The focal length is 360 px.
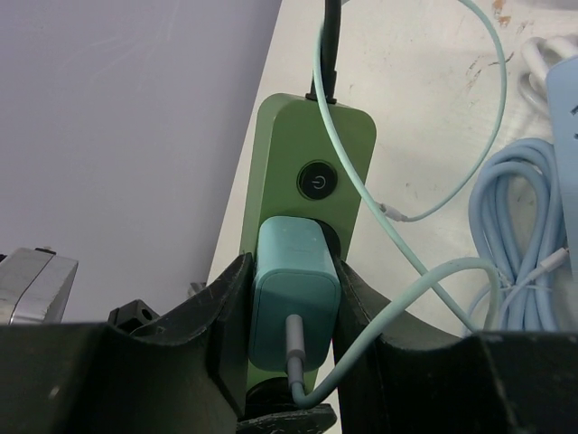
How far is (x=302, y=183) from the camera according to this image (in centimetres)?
14.8

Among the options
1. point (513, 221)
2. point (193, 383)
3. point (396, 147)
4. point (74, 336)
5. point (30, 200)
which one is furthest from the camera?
point (30, 200)

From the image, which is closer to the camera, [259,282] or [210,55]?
[259,282]

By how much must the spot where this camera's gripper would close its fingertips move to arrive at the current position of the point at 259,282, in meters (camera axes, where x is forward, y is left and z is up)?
(-0.039, 0.010, -0.001)

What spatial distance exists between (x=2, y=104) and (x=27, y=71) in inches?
1.77

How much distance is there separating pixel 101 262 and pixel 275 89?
1.158 feet

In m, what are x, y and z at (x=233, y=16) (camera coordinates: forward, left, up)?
(0.466, 0.083, 0.272)

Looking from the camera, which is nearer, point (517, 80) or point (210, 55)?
point (517, 80)

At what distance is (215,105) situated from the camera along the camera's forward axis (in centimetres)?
50.6

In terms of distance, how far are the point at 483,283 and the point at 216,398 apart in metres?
0.227

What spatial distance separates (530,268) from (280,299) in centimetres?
17.0

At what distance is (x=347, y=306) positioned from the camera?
0.099 meters

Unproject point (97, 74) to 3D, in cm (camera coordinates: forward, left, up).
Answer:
(41.7, 23.5, 17.6)

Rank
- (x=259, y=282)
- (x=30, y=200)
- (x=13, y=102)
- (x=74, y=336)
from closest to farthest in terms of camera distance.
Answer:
(x=74, y=336) → (x=259, y=282) → (x=13, y=102) → (x=30, y=200)

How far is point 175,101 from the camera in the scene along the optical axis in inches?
18.75

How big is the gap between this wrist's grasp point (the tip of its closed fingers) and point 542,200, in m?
0.162

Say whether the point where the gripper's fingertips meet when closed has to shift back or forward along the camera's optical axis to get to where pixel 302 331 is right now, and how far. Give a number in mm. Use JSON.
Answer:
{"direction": "back", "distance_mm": 39}

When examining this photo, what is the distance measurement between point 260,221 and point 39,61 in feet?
1.291

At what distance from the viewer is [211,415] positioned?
0.074 metres

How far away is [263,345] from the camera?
117mm

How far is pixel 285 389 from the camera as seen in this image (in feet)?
0.613

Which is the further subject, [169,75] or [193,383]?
[169,75]

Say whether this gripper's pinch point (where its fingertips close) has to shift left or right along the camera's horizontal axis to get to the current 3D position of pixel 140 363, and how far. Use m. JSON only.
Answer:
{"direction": "left", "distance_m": 0.019}

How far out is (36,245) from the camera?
461mm

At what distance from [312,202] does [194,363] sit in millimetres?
101

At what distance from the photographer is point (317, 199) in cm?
15.2

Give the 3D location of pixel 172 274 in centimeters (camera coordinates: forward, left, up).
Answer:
(59.3, 20.8, -8.6)
